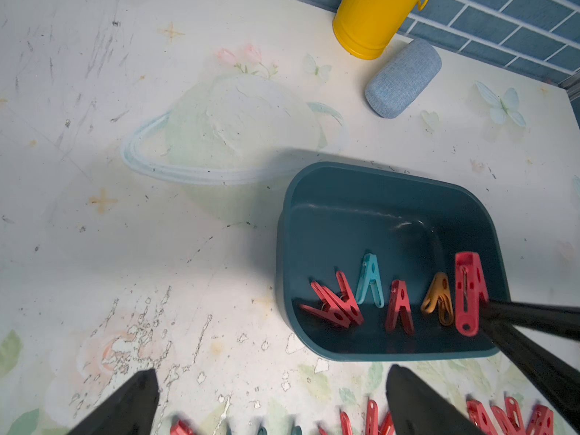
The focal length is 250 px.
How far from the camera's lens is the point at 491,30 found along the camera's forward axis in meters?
0.504

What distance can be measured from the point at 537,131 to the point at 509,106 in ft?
0.235

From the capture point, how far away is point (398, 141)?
0.380 meters

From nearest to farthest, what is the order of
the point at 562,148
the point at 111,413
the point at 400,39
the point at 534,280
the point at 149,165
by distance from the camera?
the point at 111,413 < the point at 149,165 < the point at 534,280 < the point at 400,39 < the point at 562,148

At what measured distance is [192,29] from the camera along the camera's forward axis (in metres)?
0.318

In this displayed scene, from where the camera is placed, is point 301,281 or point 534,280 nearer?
point 301,281

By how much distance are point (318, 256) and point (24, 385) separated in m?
0.274

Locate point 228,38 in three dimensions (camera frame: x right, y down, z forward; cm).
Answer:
(-8.4, -21.9, 33.2)

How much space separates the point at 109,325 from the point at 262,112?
0.269 meters

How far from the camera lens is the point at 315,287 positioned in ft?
0.872

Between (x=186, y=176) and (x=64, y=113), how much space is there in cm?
13.1

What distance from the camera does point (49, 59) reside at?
24.8 centimetres

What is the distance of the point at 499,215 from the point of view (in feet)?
1.337

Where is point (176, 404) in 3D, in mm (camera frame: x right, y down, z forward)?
(-99, 152, 198)

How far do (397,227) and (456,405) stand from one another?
7.93 inches

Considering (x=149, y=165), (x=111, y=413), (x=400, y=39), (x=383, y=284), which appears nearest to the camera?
(x=111, y=413)

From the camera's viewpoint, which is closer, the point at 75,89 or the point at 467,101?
the point at 75,89

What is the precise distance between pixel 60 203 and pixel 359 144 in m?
0.347

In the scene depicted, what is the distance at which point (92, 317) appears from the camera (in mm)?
196

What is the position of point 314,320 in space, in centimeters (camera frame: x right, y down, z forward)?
(2.5, 10.2, 25.7)

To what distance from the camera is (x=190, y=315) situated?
0.222m

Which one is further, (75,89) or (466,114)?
(466,114)

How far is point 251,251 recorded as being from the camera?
25.9 cm
